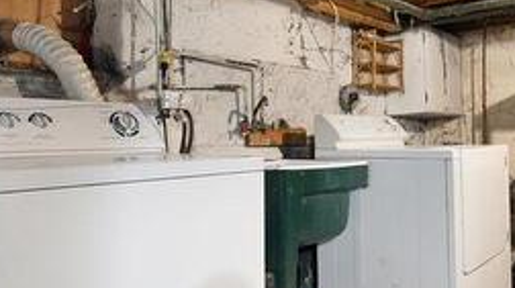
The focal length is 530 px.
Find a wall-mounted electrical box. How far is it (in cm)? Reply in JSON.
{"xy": [428, 76], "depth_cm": 267.6}
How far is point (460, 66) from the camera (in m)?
3.002
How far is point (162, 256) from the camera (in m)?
1.025
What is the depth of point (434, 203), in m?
1.676
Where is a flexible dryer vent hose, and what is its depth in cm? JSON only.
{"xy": [56, 58], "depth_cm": 140.7}
